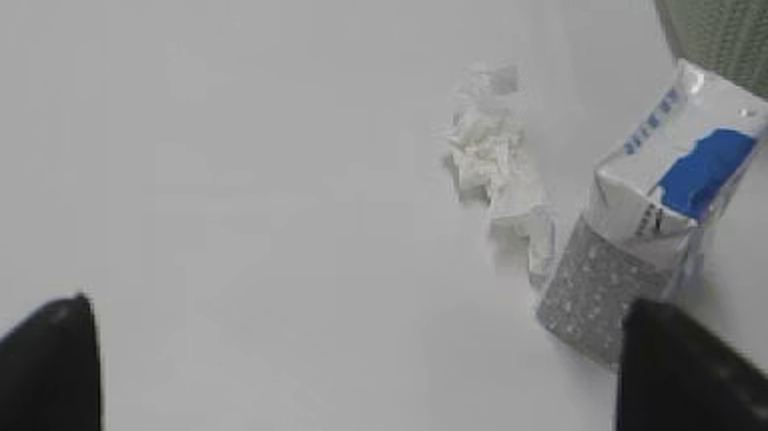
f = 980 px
(1) Which way must you shift to be aligned with the tissue at pixel column 488, row 153: left or right?
Solution: Right
(2) fingertips to the tissue at pixel column 488, row 153, forward component along the gripper's pointing direction only? Don't use digits.
Solution: Two hundred ninety-four millimetres
